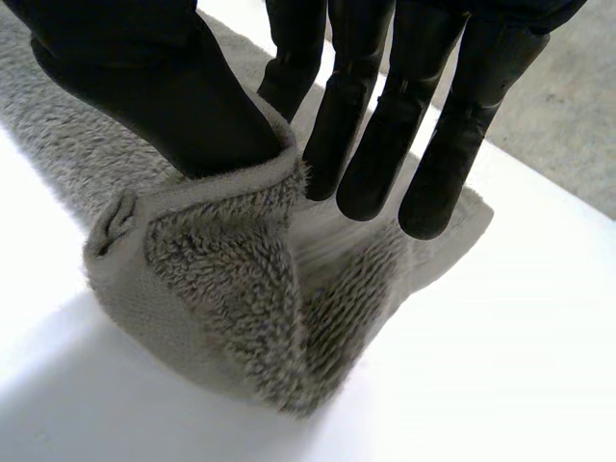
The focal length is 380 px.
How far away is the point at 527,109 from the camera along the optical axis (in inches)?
25.11

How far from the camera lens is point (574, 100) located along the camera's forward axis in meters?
0.607

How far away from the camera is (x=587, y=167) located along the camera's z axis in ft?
2.085

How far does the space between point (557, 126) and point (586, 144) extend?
2.16 inches

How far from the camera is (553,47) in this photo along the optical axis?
0.590 meters

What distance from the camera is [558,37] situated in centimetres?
58.3

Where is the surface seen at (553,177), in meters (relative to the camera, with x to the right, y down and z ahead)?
(0.439, -0.089, 0.662)

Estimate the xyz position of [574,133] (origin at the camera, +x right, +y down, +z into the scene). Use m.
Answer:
(0.448, -0.157, 0.624)

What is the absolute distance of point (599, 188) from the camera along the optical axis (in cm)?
64.0

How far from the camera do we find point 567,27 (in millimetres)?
575

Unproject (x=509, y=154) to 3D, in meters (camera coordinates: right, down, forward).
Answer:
(0.365, -0.131, 0.671)

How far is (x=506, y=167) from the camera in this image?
603 mm

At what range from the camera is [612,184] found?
630 millimetres
